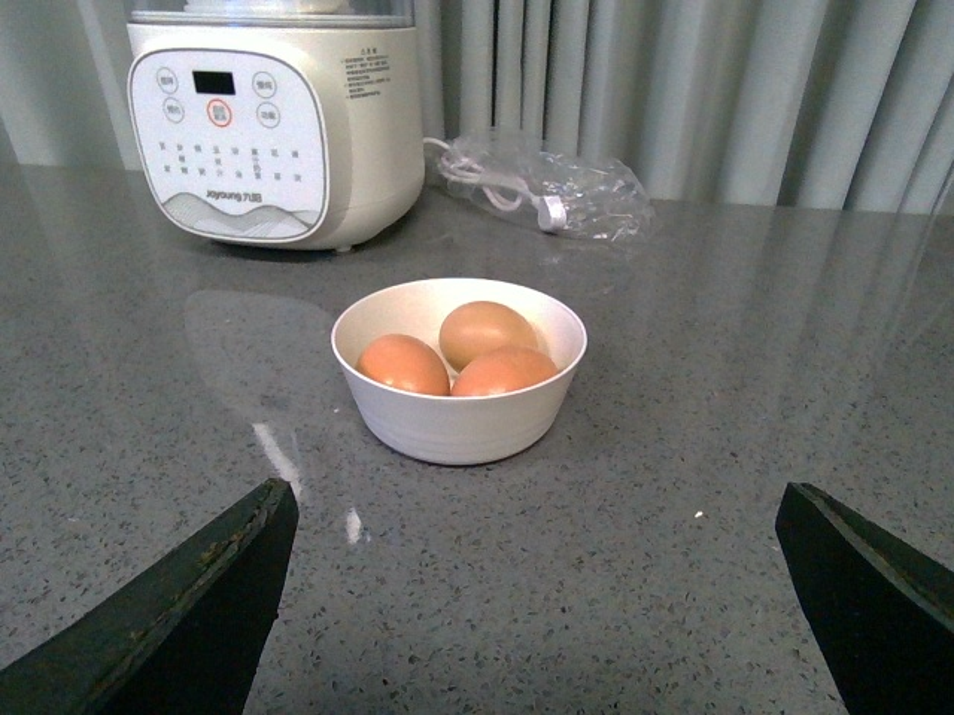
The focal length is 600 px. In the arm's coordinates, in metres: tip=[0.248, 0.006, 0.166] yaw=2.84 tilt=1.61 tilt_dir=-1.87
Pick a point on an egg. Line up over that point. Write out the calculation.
Egg: pixel (398, 361)
Where the gripper would land: below the picture
Error right in the picture ≈ -0.046 m
Error up in the picture ≈ 0.158 m
Picture right, in the arm's axes = (cos(yaw), sin(yaw)) = (cos(2.84), sin(2.84)) = (-0.955, 0.297)
Picture up, in the arm's axes = (-sin(yaw), cos(yaw)) = (-0.297, -0.955)
Move = error right · picture right + error up · picture up = -0.046 · (-0.955, 0.297) + 0.158 · (-0.297, -0.955) = (-0.003, -0.165) m
Target = tip + move = (0.248, 0.006) + (-0.003, -0.165) = (0.245, -0.159) m
Distance to move = √((-0.003)² + (-0.165)²) = 0.165 m
Lined up before moving (within 0.02 m)? 0.165 ≥ 0.02, so no
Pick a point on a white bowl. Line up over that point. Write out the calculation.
White bowl: pixel (441, 431)
Where the gripper would land: below the picture
Error right in the picture ≈ -0.026 m
Error up in the picture ≈ 0.127 m
Picture right, in the arm's axes = (cos(yaw), sin(yaw)) = (cos(2.84), sin(2.84)) = (-0.955, 0.297)
Picture up, in the arm's axes = (-sin(yaw), cos(yaw)) = (-0.297, -0.955)
Move = error right · picture right + error up · picture up = -0.026 · (-0.955, 0.297) + 0.127 · (-0.297, -0.955) = (-0.013, -0.129) m
Target = tip + move = (0.248, 0.006) + (-0.013, -0.129) = (0.235, -0.123) m
Distance to move = √((-0.013)² + (-0.129)²) = 0.130 m
Lined up before moving (within 0.02 m)? 0.130 ≥ 0.02, so no
